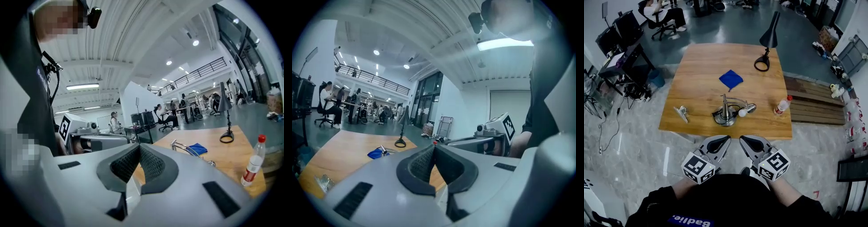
| the silver lamp located at (383, 149) camera range | 0.21 meters |
| camera depth of pixel (428, 129) | 3.39 meters |
| depth reading for pixel (440, 52) | 1.36 meters |
| depth reading for pixel (482, 89) | 2.17 meters |
| depth at pixel (451, 114) | 2.86 meters |
| camera proximity pixel (476, 75) vs pixel (453, 116) | pixel (476, 75) |
| pixel (451, 114) to the silver lamp located at (383, 149) straight line | 2.83 meters |
| 3D dist pixel (453, 116) to pixel (459, 115) | 0.28 meters |
